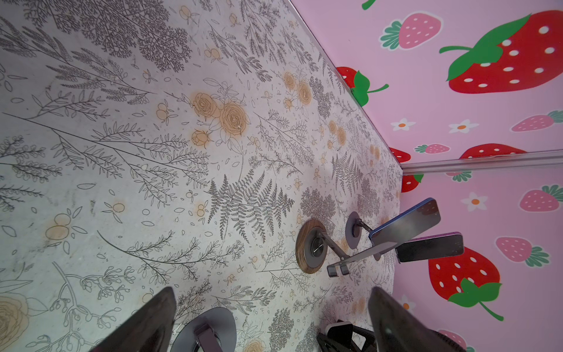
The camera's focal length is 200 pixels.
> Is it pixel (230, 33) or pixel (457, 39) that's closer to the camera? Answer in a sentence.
Of pixel (230, 33) and pixel (457, 39), the lower depth value goes to pixel (230, 33).
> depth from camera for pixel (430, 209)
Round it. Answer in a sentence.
Pixel (430, 209) appears at a camera distance of 0.41 m.
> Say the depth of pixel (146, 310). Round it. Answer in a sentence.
In this image, the depth of pixel (146, 310) is roughly 0.08 m.
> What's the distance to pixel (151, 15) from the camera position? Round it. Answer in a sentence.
Pixel (151, 15) appears at a camera distance of 0.21 m.
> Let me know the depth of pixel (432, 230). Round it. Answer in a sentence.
From the viewpoint of this photo, pixel (432, 230) is 0.71 m away.
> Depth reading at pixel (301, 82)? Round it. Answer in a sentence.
From the lens, pixel (301, 82) is about 0.37 m away.
